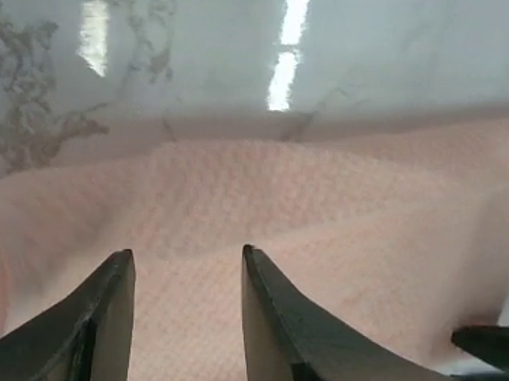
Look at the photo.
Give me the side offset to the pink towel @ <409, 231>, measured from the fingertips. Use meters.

Right: 0.095 m.

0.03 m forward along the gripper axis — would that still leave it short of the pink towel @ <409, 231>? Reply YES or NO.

YES.

